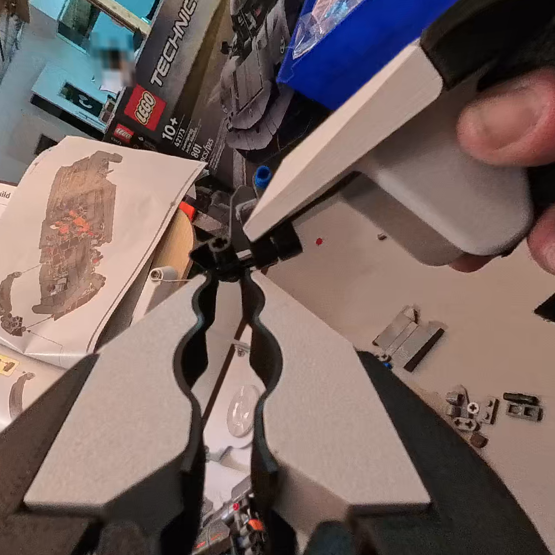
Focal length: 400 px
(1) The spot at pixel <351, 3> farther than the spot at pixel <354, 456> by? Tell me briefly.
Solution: The gap is 384mm.
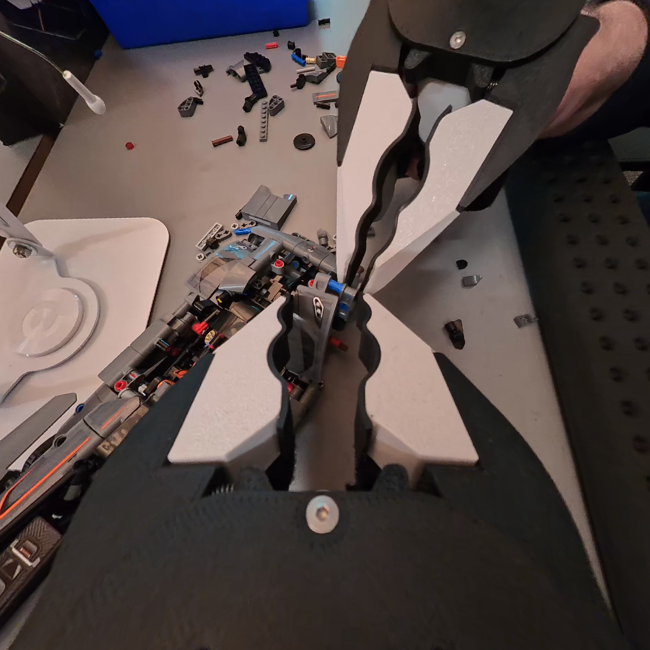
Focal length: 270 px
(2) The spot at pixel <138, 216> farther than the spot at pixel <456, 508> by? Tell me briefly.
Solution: The gap is 231mm.
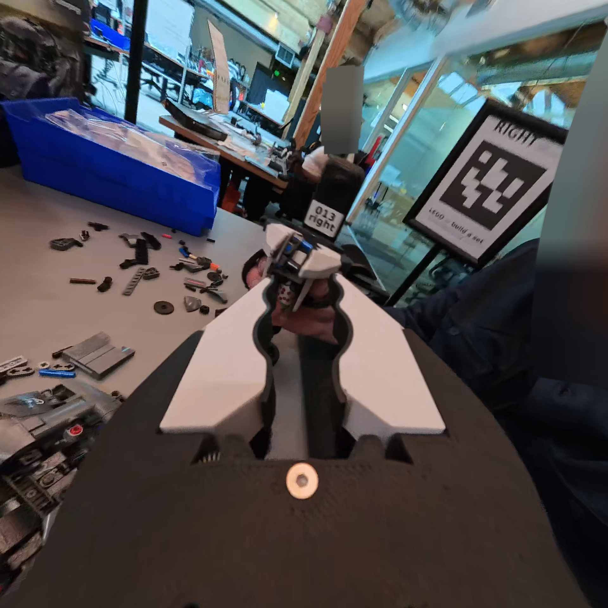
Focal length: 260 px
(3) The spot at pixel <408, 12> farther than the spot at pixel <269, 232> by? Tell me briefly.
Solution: The gap is 3103mm.
